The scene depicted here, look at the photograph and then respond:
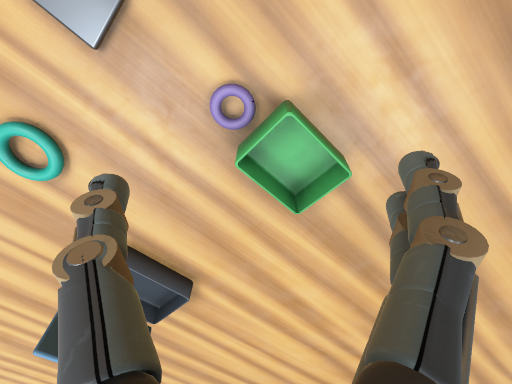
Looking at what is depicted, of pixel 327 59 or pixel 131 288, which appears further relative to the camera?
pixel 327 59

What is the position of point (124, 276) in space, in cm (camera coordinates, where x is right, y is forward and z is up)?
(-3.9, 8.2, -2.5)

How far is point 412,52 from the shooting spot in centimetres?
25.6

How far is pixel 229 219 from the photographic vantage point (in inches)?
15.02

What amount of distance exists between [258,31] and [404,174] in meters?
0.209

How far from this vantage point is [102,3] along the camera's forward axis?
233 mm

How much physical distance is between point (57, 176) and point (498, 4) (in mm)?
481

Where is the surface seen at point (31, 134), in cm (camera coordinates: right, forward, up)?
(-24.4, 29.8, 6.2)

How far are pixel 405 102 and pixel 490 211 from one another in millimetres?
209

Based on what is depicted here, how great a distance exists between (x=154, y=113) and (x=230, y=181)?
116mm

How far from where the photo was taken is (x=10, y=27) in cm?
25.2

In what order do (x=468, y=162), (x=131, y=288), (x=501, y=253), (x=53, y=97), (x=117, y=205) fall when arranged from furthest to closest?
1. (x=501, y=253)
2. (x=468, y=162)
3. (x=53, y=97)
4. (x=117, y=205)
5. (x=131, y=288)

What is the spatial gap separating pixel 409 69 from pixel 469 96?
2.84 inches

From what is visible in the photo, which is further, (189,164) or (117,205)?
(189,164)

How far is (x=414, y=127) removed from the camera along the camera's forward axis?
0.976ft

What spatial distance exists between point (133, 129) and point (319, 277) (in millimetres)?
349

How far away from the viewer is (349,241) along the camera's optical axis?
400 millimetres

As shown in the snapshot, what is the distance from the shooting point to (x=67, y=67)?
0.271 m

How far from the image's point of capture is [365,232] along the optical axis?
389mm

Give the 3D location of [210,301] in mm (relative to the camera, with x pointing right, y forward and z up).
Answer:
(-82, 497, -198)

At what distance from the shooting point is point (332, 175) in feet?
1.026

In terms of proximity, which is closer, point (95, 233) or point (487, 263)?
point (95, 233)

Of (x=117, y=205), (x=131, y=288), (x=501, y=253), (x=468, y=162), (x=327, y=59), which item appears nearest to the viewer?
(x=131, y=288)
